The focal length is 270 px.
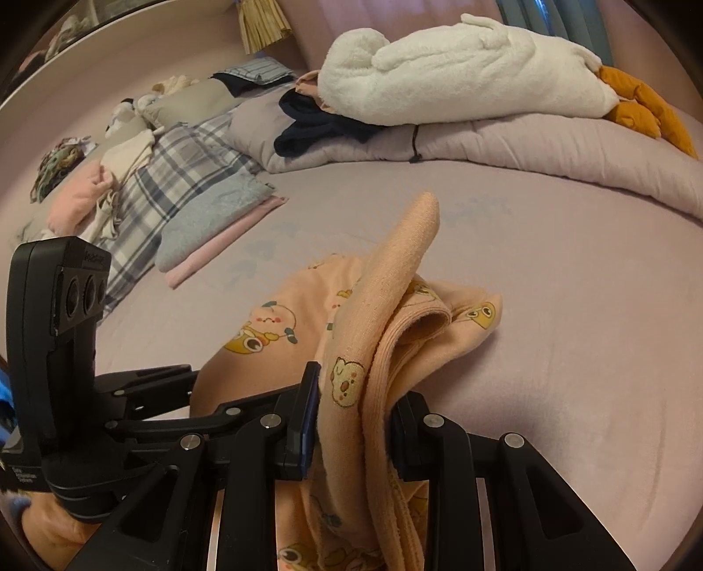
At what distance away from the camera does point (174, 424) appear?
83 millimetres

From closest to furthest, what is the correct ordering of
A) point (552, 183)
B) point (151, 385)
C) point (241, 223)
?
point (151, 385), point (552, 183), point (241, 223)

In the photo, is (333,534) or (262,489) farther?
(333,534)

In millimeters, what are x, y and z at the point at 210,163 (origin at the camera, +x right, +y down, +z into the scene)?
(-331, -337, 506)

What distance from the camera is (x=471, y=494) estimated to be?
5.1cm

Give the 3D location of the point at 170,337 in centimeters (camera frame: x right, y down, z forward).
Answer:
(-21.4, 3.3, 26.8)

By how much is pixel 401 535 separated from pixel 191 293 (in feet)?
1.147

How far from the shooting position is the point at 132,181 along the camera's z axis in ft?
1.339

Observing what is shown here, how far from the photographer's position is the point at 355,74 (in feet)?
0.912

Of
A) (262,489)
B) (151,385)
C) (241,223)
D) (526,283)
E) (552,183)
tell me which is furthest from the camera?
(241,223)

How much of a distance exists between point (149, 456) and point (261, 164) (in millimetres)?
648

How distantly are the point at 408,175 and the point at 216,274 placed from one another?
295mm

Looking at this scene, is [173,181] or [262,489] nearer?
[262,489]

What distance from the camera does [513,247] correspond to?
0.653ft

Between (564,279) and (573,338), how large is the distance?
0.053 m

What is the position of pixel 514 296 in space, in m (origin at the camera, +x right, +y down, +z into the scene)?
(0.112, -0.009, 0.169)

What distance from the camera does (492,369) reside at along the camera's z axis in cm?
14.3

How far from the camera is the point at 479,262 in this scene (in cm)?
20.1

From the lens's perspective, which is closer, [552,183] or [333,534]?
[333,534]

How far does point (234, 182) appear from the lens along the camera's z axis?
39.9 cm

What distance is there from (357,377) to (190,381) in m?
0.113

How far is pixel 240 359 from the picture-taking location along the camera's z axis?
5.59 inches

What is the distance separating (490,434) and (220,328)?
0.242 meters
